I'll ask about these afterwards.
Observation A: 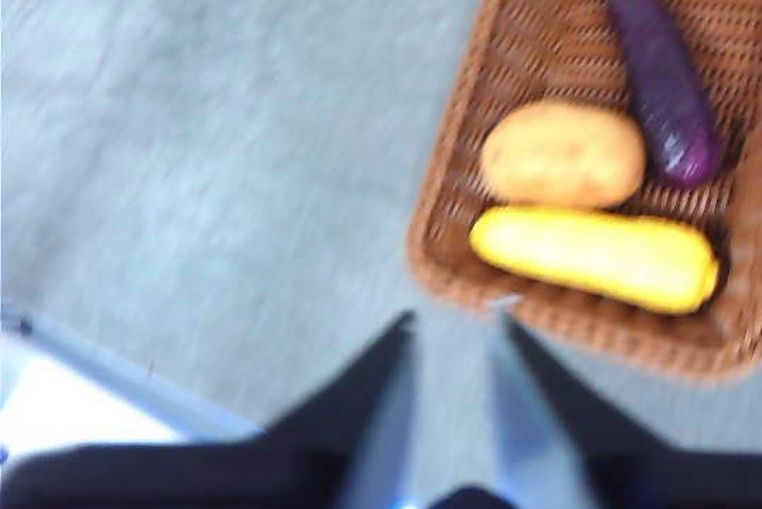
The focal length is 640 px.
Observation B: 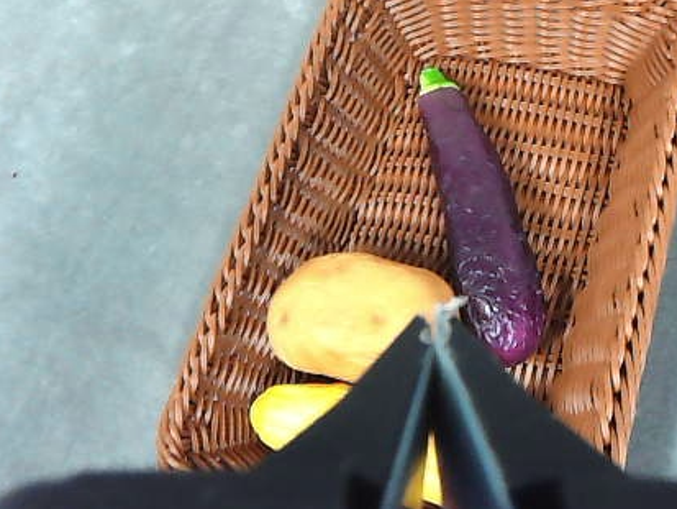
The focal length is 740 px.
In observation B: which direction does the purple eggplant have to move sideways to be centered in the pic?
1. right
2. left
2
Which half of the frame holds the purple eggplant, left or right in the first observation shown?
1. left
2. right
2
